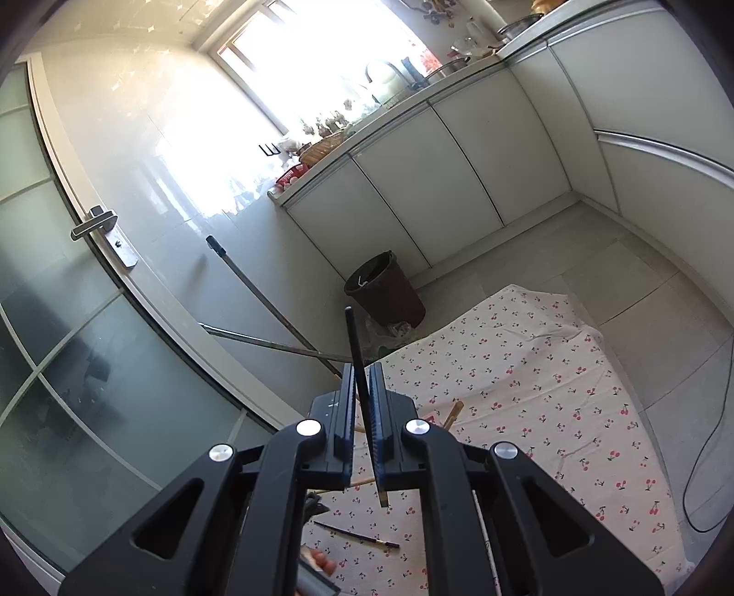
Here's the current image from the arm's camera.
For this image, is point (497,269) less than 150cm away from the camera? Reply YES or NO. YES
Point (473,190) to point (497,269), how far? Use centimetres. 35.7
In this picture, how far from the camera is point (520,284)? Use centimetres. 94.8
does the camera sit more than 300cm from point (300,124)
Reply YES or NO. NO
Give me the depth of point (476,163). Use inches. 39.6
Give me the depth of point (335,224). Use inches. 49.8
